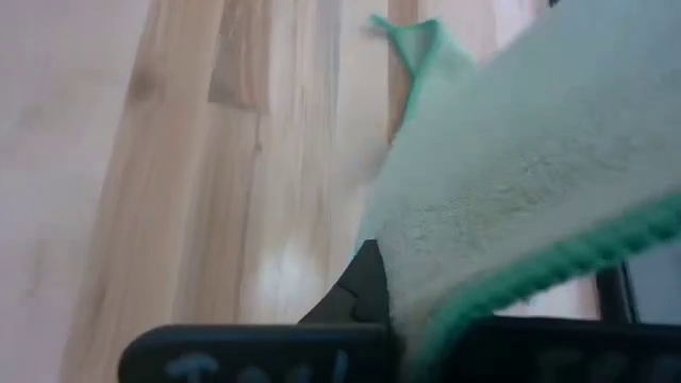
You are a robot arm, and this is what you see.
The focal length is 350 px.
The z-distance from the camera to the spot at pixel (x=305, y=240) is 222 millimeters.
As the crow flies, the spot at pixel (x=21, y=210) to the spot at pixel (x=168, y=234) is 67 millimeters.
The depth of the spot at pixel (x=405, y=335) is 68 millimeters.
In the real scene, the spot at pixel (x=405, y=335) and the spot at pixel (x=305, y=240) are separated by 158 millimeters, point to point.
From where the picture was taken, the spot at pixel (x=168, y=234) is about 192 millimeters away.
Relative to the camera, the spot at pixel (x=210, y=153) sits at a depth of 211 millimeters.
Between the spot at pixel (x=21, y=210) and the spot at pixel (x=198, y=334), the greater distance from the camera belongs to the spot at pixel (x=21, y=210).
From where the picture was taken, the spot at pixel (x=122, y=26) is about 210 millimeters away.
